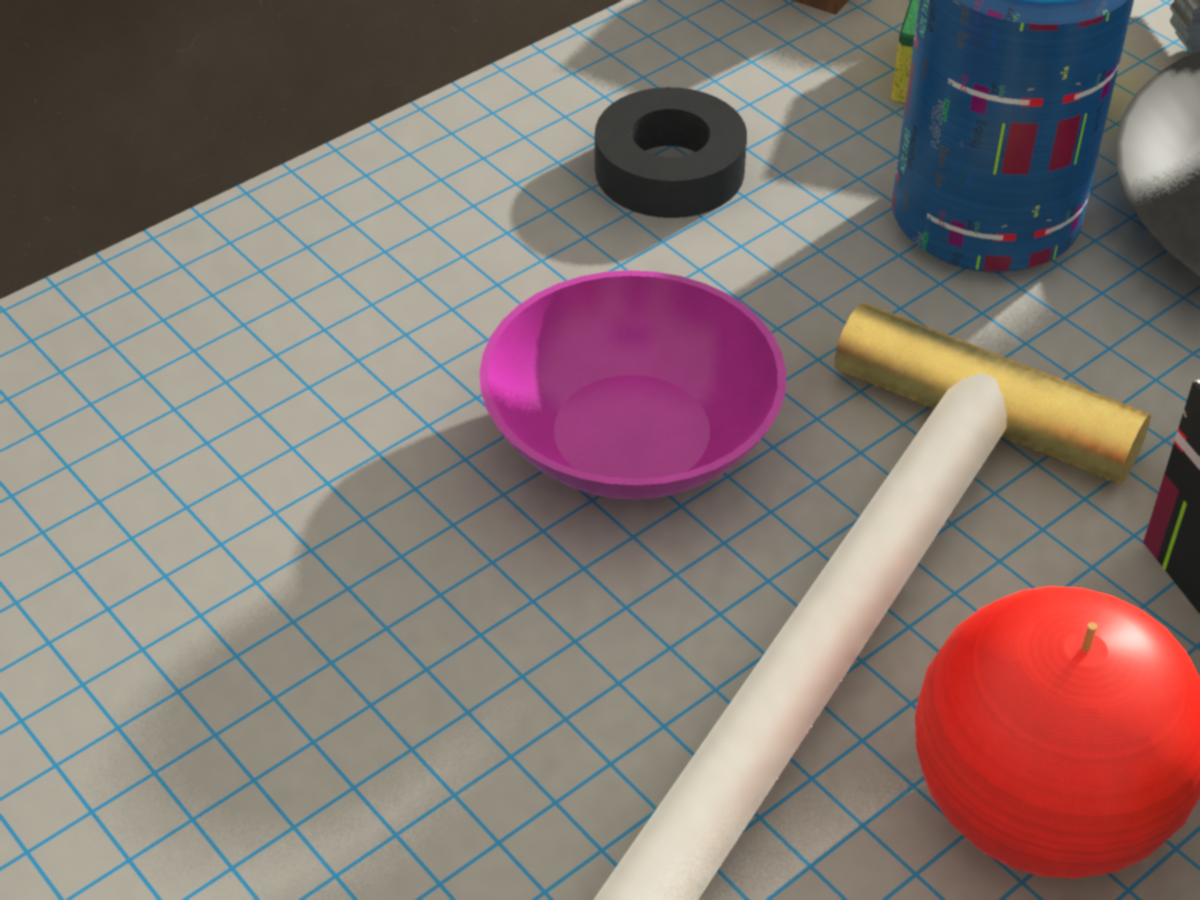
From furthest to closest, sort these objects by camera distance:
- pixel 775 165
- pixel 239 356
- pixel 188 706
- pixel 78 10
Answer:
pixel 78 10, pixel 775 165, pixel 239 356, pixel 188 706

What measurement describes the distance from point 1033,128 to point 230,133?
0.426 metres

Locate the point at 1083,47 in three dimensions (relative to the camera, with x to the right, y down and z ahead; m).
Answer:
(0.169, -0.141, 0.685)

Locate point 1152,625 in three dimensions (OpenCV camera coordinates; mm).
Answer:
(157, 50, 555)

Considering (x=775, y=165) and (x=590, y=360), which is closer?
(x=590, y=360)

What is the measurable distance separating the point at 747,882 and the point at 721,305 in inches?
8.71

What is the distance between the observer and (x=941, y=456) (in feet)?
2.171

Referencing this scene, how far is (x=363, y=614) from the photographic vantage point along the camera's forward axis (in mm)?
647

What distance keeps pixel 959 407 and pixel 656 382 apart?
111 millimetres

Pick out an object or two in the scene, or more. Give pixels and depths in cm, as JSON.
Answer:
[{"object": "hammer", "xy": [866, 574], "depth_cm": 62.7}]

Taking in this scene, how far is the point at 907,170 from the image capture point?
2.474 feet

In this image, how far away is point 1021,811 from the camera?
1.755 ft

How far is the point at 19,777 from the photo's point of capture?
603mm

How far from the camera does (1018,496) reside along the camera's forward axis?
684 mm

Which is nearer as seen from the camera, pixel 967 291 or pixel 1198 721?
pixel 1198 721

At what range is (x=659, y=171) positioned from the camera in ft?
2.551

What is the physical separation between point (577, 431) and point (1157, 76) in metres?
0.306

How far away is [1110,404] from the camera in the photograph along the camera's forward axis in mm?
677
